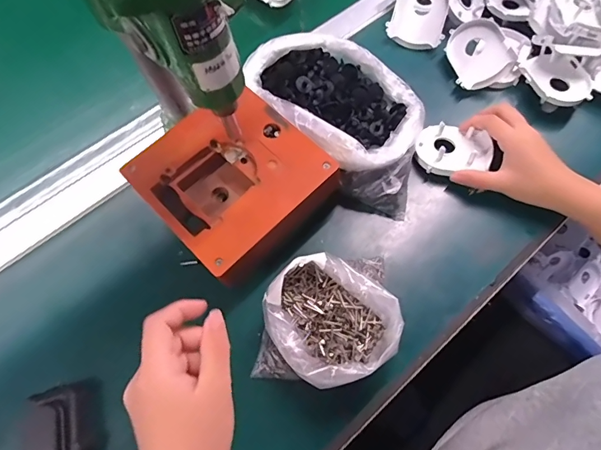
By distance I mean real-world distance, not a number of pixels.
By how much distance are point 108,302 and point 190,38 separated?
297mm

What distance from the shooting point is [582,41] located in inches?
17.28

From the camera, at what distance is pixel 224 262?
35.4cm

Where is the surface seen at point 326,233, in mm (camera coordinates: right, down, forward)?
(29, 9, 431)

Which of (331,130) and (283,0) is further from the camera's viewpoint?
(283,0)

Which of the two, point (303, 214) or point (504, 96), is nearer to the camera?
point (303, 214)

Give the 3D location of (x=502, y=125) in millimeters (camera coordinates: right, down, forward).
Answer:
(209, -103, 401)

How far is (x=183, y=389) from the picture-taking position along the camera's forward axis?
0.27m

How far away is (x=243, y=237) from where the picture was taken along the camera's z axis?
0.36 meters

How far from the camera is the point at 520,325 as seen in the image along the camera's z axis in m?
0.55

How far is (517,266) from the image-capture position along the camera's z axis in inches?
15.62

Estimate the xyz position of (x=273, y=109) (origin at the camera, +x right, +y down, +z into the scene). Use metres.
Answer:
(-0.027, -0.116, 0.407)

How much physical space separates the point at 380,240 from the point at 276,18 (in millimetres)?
371

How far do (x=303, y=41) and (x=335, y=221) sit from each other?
0.690 ft

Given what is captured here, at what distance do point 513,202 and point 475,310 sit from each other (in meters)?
0.12

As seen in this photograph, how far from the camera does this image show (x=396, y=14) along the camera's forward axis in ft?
1.64

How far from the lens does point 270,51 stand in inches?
17.85

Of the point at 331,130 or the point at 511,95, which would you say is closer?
the point at 331,130

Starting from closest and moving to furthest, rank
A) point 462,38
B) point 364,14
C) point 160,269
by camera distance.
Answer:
1. point 160,269
2. point 462,38
3. point 364,14

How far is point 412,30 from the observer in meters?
0.50

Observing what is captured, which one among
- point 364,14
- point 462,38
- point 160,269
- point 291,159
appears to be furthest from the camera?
point 364,14

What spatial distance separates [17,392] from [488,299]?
452 millimetres

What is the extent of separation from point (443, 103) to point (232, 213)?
0.30m
